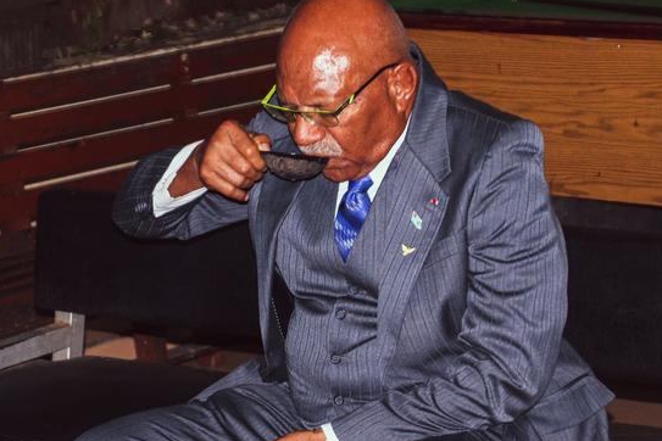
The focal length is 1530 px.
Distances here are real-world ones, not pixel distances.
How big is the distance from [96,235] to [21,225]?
262 cm

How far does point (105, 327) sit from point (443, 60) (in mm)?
1459

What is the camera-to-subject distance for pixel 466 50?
4.41 metres

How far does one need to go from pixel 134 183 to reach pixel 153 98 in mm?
3645

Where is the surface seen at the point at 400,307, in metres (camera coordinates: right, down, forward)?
(0.11, 0.14, 2.41)

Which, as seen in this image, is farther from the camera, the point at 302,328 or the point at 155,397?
the point at 155,397

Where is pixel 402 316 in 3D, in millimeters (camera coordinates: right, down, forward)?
(114, 151, 2419)

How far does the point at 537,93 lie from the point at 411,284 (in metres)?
2.00

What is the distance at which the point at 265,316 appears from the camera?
268cm

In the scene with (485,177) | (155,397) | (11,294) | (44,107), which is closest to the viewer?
(485,177)

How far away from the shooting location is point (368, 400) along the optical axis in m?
2.51

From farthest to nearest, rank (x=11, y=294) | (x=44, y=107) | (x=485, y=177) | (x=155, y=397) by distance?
(x=44, y=107), (x=11, y=294), (x=155, y=397), (x=485, y=177)

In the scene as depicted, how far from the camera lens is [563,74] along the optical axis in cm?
425

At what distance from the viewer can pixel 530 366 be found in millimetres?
2331

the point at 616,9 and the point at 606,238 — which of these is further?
the point at 616,9

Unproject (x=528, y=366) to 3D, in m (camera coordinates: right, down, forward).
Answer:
(0.30, 0.22, 2.33)

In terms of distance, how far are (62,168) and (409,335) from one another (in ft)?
12.7

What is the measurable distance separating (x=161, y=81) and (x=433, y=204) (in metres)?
4.25

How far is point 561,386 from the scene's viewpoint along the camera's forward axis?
2454mm

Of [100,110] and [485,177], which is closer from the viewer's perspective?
[485,177]

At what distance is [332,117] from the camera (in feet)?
7.87

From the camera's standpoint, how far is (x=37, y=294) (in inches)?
139

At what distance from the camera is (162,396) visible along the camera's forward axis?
3.13 meters
